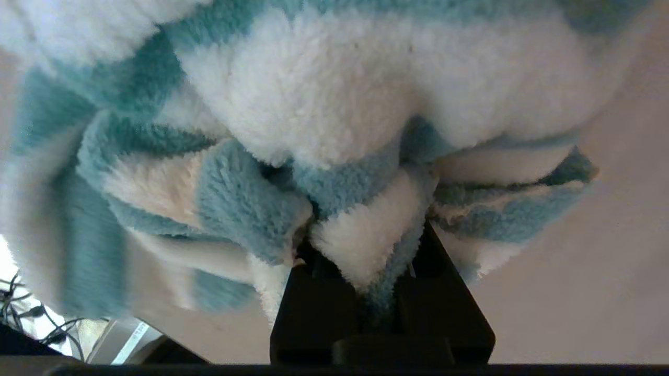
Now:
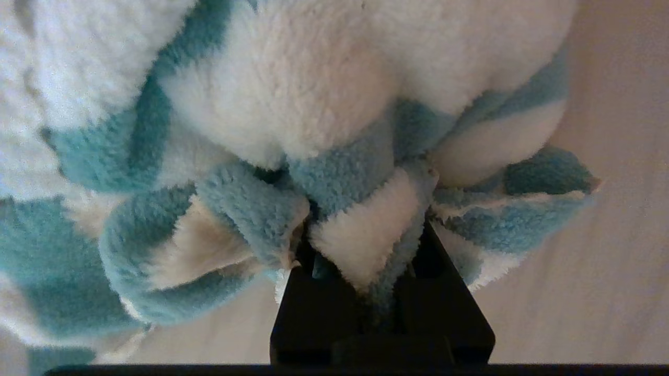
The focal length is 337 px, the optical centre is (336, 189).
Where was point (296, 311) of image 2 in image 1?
on the gripper
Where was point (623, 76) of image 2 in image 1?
out of view
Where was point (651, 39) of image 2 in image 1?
out of view
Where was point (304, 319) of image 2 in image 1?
on the gripper
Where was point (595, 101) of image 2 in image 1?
out of view
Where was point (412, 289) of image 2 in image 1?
on the gripper
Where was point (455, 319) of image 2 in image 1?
on the gripper
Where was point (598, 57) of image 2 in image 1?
out of view
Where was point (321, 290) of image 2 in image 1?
on the gripper
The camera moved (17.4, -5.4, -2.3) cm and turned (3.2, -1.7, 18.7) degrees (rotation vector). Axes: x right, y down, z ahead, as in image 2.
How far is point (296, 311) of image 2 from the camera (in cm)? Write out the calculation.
In image 1: it moves with the camera, so can't triangulate
Depth by eye ≈ 7.7 cm
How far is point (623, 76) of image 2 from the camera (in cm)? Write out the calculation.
In image 1: out of view, so can't triangulate
Depth by eye ≈ 13.0 cm
